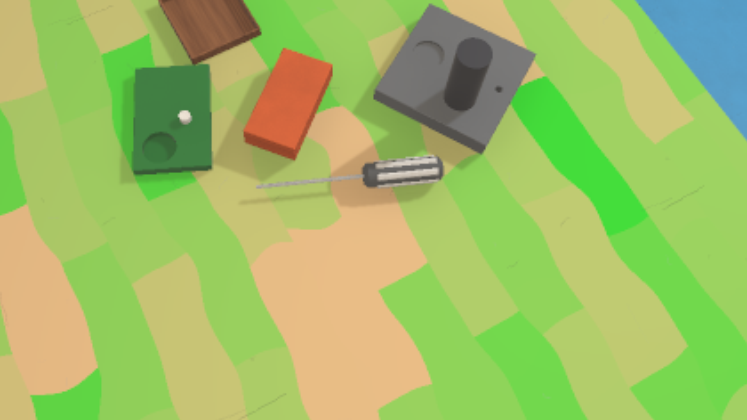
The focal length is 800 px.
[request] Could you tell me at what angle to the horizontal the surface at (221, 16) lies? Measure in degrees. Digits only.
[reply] 0
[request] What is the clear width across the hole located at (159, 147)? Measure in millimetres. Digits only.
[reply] 28
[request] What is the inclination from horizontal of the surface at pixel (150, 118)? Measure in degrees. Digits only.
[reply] 0
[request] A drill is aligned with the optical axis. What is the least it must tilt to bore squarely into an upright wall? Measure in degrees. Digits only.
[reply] 68
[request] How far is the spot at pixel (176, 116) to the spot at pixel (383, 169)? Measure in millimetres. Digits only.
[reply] 174
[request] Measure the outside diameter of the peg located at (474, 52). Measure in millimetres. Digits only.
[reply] 27
